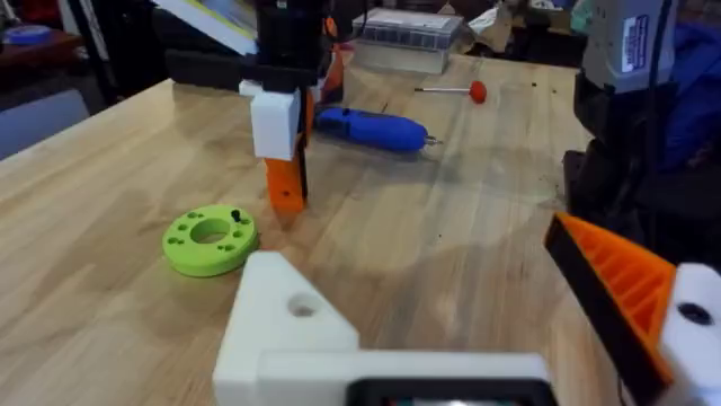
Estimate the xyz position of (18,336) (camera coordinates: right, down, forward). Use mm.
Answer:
(-270, 103, 327)

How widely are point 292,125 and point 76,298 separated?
0.241 meters

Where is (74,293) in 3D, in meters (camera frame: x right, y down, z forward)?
(-0.249, 0.076, 0.362)

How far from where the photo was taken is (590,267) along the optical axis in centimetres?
17.4

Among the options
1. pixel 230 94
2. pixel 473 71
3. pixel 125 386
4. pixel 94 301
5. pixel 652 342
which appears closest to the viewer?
pixel 652 342

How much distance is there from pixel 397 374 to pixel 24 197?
21.47 inches

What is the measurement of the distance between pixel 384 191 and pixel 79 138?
449mm

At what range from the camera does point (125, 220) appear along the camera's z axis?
0.443m

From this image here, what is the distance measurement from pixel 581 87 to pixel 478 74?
1.452 ft

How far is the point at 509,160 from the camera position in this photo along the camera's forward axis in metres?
0.557

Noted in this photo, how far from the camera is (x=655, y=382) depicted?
13.1 centimetres

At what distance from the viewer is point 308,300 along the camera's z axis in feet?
0.451

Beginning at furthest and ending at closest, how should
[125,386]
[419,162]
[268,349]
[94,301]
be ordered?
[419,162], [94,301], [125,386], [268,349]

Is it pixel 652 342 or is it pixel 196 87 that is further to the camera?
pixel 196 87

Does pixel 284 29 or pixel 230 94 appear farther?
pixel 230 94

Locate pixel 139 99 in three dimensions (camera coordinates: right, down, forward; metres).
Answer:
(-0.370, -0.182, 0.696)

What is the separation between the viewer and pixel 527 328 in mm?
341

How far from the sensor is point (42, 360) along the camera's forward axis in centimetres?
31.1

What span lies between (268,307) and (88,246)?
0.368 metres

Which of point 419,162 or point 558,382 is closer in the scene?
point 558,382

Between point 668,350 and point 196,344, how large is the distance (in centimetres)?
30.4

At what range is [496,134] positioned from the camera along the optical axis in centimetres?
61.7

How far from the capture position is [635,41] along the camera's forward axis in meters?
0.341
